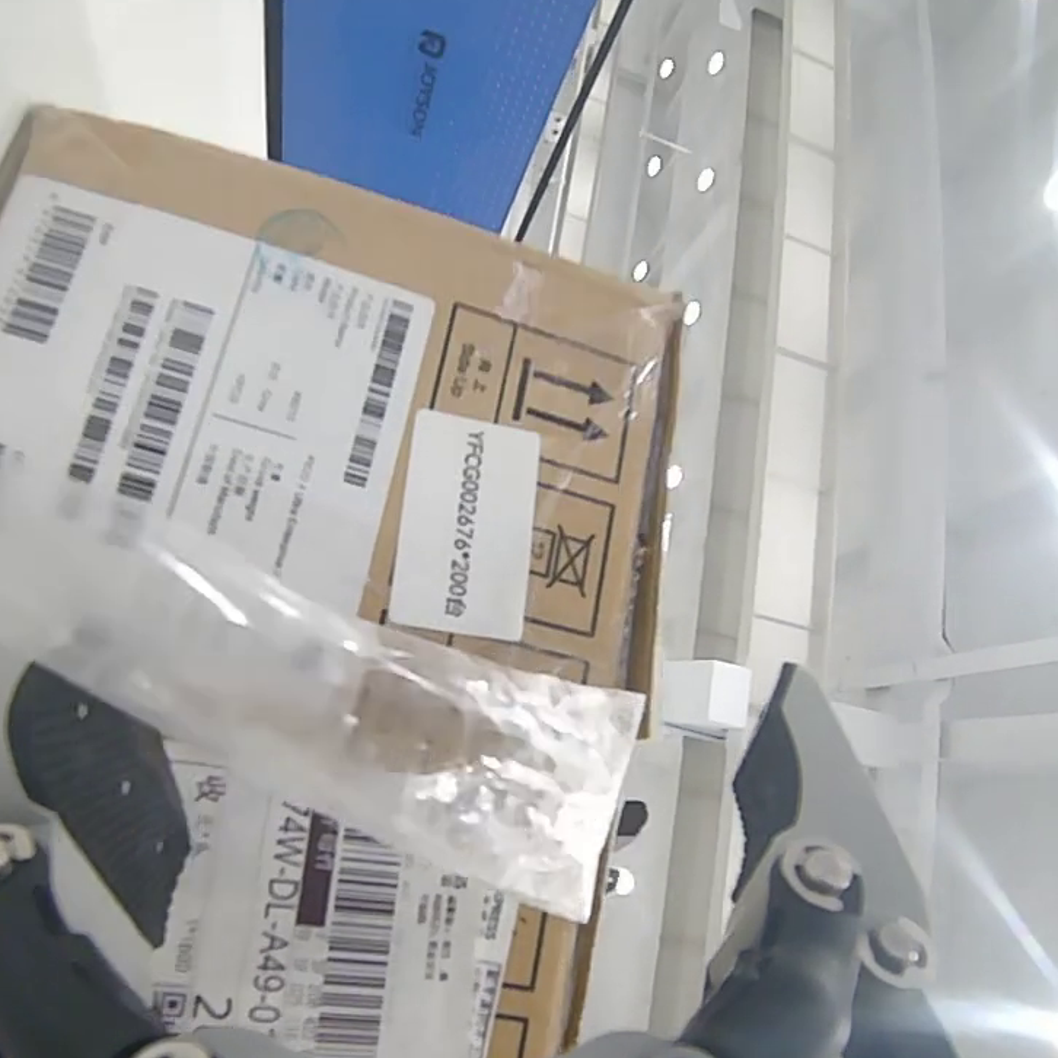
Measure the width of the white label at [469, 502] from the image. Reply in plain English.
A gripper closing on the white label at [469, 502] needs an opening of about 3.0 centimeters.
camera to the box at [263, 351] distance pls
Reply in plain English.
Relative to the camera, the box at [263, 351] sits at a depth of 15.1 centimeters.
Sanity check: how long is the white label at [469, 502] really? Reply in plain English.
The estimated length of the white label at [469, 502] is 5.0 centimeters.
Please determine how far apart the box at [263, 351] and the white label at [469, 502] are. Reply in plain English.
Straight-line distance, the box at [263, 351] to the white label at [469, 502]: 5.6 centimeters.
